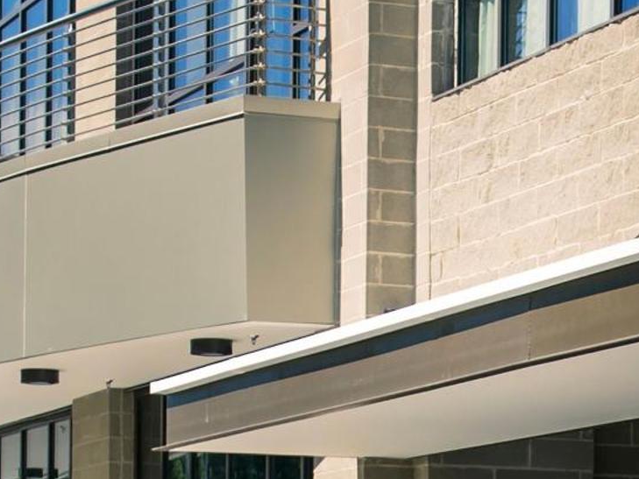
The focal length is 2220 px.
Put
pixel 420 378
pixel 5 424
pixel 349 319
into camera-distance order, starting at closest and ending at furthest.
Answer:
pixel 420 378 < pixel 349 319 < pixel 5 424

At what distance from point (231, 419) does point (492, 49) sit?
338 cm

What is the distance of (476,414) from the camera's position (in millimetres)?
14891

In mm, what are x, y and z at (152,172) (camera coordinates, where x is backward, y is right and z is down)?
(-18043, -1360, -544)

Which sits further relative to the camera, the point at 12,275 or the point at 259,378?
the point at 12,275

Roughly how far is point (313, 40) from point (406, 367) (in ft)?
16.0

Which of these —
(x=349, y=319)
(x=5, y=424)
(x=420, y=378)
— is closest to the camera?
(x=420, y=378)

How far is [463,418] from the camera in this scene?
15032mm

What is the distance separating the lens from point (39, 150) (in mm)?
19631

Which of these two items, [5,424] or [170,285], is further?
[5,424]

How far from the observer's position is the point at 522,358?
41.6 ft

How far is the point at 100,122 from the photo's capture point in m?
21.4

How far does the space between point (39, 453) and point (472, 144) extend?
10.1 meters

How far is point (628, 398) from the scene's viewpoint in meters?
14.5

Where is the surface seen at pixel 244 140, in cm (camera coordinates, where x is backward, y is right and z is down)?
(-1730, -59, -77)

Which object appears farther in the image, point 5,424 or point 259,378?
point 5,424

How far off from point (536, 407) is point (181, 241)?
4.11 metres

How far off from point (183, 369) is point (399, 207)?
4.22m

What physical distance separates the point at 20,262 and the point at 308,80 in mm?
3143

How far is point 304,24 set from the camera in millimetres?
18020

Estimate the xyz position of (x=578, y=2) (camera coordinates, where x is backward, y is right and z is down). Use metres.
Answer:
(-15.61, 1.78, -1.64)

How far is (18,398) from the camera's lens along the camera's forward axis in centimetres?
2279

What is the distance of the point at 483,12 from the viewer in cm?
1691
